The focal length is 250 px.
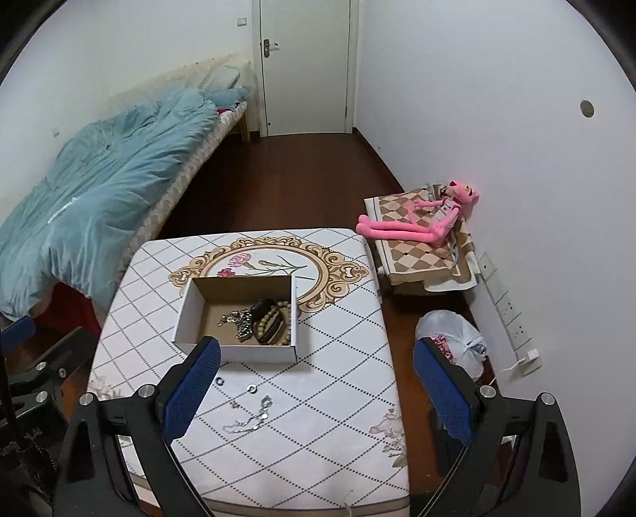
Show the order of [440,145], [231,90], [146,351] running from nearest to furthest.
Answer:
[146,351]
[440,145]
[231,90]

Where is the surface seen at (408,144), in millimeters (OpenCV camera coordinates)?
(514, -703, 1179)

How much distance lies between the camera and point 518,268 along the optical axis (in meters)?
0.543

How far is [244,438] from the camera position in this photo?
272mm

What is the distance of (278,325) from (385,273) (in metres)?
0.536

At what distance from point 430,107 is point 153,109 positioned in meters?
1.861

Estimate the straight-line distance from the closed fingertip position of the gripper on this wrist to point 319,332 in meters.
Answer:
0.265

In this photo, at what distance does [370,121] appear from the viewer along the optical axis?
1.695m

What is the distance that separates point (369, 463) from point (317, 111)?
2.508 metres

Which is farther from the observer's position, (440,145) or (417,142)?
(417,142)

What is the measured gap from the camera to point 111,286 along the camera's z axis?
417 mm

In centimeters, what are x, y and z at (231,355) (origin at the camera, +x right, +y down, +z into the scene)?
(-12.1, 12.2, 32.3)

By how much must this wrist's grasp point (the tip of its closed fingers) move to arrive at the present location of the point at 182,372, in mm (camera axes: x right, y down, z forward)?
(-51, 2, -53)

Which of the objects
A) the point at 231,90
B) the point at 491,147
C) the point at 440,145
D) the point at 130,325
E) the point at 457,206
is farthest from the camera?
the point at 231,90

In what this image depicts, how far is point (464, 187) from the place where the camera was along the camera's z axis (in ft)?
2.322

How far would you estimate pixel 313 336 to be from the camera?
0.382 meters

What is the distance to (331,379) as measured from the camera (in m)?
0.335

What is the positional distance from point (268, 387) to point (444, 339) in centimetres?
56.4

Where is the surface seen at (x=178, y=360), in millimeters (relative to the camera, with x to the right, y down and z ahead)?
(-229, 149, 343)

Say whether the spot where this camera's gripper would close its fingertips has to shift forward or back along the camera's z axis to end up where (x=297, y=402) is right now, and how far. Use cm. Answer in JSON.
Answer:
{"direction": "forward", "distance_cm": 18.3}

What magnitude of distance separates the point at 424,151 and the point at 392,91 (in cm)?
56.3

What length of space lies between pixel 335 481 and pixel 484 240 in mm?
822

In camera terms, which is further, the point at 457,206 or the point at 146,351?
the point at 457,206

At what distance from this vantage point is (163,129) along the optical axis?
88.4cm

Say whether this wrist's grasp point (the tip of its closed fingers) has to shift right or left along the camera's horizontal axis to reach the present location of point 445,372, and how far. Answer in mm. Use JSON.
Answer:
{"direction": "right", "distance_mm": 48}

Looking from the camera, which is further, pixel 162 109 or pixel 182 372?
pixel 162 109

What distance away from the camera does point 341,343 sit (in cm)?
37.3
